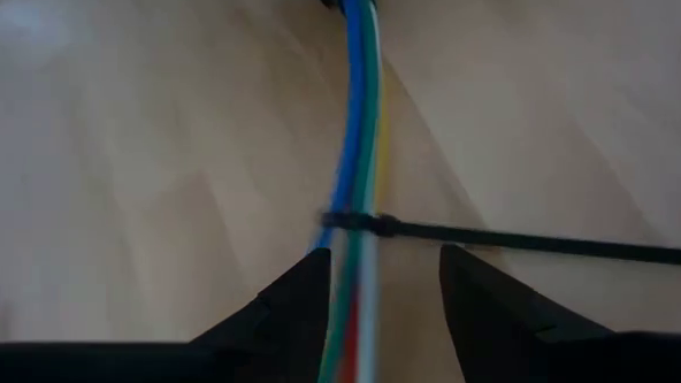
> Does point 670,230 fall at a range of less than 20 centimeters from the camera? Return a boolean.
true
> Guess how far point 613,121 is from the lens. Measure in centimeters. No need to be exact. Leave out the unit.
12
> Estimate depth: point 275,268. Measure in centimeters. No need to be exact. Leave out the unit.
14
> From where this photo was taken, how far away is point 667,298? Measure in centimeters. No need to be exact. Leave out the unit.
10
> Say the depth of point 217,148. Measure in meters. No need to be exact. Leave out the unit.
0.16
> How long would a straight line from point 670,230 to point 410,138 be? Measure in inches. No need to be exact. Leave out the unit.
3
